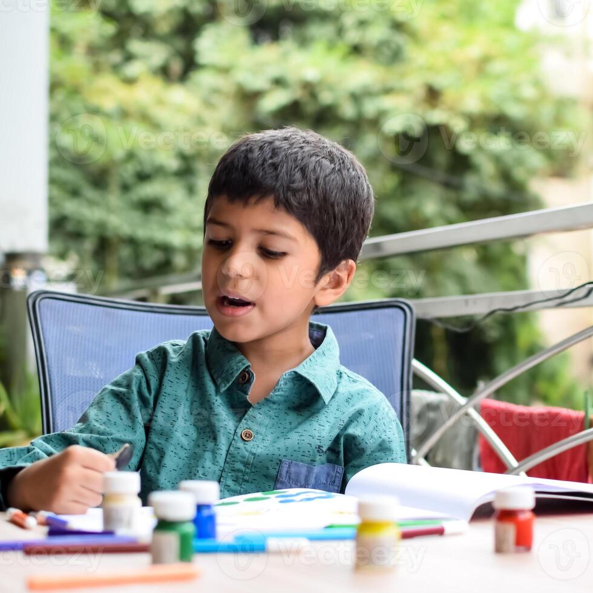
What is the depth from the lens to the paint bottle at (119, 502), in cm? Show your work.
Opposite edges: (121, 471), (121, 533)
Real size across the view ≈ 4.4 cm
Size in pixels = 533 - 471 = 62 px
Focal length ≈ 1500 px
Depth = focal length * real size / size in pixels = 1500 * 4.4 / 62 = 106.5 cm
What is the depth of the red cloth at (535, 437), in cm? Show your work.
Opposite edges: (478, 437), (588, 450)
Real size across the view ≈ 17.1 cm
Size in pixels = sqrt((588 - 478)^2 + (450 - 437)^2) = 111 px
Depth = focal length * real size / size in pixels = 1500 * 17.1 / 111 = 231.1 cm
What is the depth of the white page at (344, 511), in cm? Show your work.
Opposite edges: (218, 530), (442, 514)
Real size across the view ≈ 17.5 cm
Size in pixels = sqrt((442 - 218)^2 + (530 - 514)^2) = 225 px
Depth = focal length * real size / size in pixels = 1500 * 17.5 / 225 = 116.7 cm
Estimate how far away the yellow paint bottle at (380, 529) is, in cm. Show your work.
Opposite edges: (378, 496), (376, 570)
Real size across the view ≈ 4.9 cm
Size in pixels = sqrt((378 - 376)^2 + (570 - 496)^2) = 74 px
Depth = focal length * real size / size in pixels = 1500 * 4.9 / 74 = 99.3 cm
